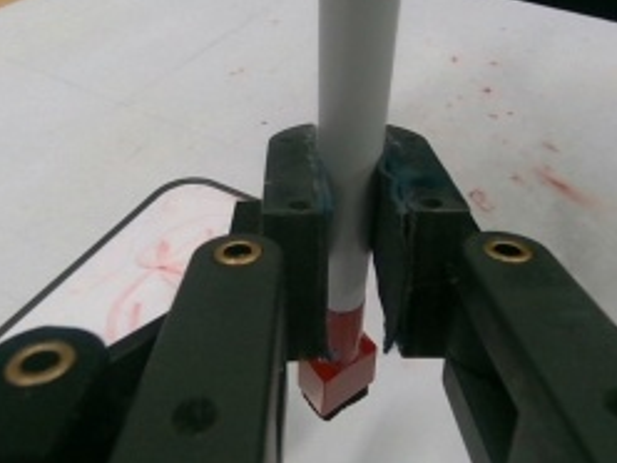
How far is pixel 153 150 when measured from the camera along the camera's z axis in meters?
0.266

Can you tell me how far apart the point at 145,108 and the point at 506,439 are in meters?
0.266

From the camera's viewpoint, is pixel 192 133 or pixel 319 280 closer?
pixel 319 280

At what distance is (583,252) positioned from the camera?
233 mm

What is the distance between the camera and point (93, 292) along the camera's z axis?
0.201 meters

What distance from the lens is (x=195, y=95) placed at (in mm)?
303

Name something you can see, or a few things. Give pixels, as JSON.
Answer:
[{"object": "white marker", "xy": [357, 95]}]

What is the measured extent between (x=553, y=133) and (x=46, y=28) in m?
0.322

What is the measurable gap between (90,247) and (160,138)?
0.077 meters

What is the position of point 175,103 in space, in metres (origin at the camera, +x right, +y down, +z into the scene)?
(-0.074, -0.071, 0.296)

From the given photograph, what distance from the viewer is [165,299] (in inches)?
7.87

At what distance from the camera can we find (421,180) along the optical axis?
8.9 centimetres

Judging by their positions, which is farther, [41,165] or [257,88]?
[257,88]

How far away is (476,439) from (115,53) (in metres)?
0.324

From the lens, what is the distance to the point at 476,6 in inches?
16.32

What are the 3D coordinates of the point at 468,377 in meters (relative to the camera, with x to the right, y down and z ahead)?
(0.024, 0.022, 0.082)

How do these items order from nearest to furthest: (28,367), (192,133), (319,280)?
1. (28,367)
2. (319,280)
3. (192,133)

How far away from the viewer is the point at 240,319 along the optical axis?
6.5 centimetres
